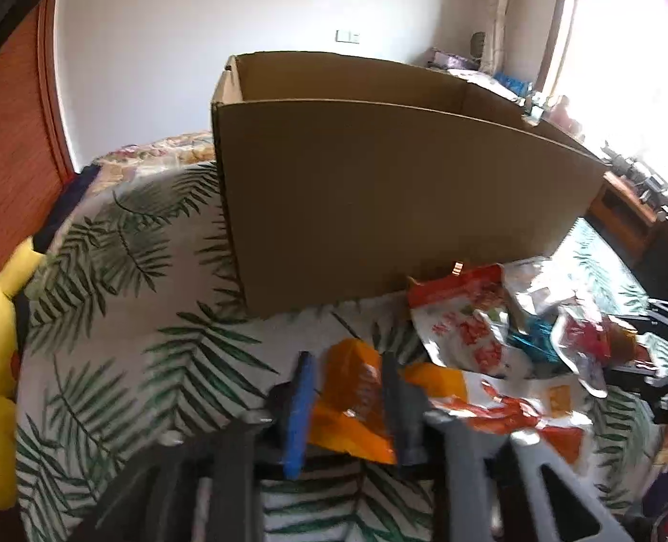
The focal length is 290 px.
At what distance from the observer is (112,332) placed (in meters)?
0.147

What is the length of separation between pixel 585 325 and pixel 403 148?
0.622 feet

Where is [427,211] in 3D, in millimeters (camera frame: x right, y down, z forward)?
(47, -30, 141)

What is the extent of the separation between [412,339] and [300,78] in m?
0.280

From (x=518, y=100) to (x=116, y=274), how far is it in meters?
1.960

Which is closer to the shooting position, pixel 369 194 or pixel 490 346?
pixel 369 194

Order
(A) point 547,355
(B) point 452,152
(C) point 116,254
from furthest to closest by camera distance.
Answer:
1. (C) point 116,254
2. (A) point 547,355
3. (B) point 452,152

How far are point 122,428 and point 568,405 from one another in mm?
258

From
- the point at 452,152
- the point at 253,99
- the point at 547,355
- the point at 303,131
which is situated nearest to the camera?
the point at 303,131

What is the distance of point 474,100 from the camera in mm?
308

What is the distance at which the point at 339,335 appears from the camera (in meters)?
0.167

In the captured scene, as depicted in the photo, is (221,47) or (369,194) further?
(221,47)

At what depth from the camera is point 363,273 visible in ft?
0.543

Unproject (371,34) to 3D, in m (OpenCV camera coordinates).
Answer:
(0.226, -1.590, 1.478)

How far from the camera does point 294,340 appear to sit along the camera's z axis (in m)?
0.162

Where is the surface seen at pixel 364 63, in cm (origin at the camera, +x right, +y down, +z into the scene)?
(3.1, -23.6, 27.0)

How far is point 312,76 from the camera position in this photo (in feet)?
0.878

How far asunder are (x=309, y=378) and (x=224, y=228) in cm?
16.2

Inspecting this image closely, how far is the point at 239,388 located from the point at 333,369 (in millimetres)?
51

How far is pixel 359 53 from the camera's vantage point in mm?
1570

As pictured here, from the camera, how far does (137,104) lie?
1.302m

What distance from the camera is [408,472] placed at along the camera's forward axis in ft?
0.201

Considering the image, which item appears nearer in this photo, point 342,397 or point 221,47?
point 342,397
